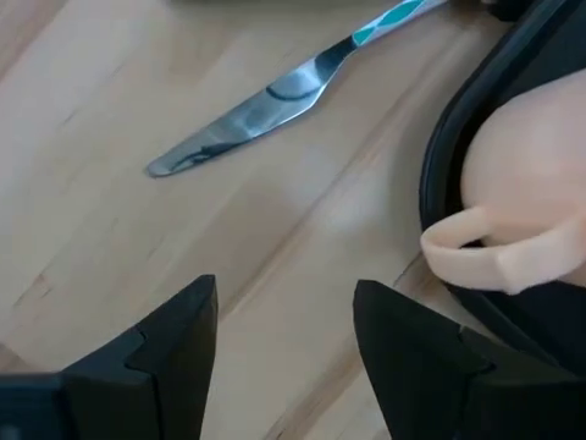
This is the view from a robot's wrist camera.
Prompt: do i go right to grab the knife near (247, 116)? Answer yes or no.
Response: No.

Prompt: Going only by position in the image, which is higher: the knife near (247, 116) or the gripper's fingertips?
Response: In the image, the knife near (247, 116) appears higher than the gripper's fingertips.

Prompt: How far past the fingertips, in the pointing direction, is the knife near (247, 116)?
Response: Looking down the gripper's axis, the fingertips are behind the knife near (247, 116) by 9.3 centimeters.

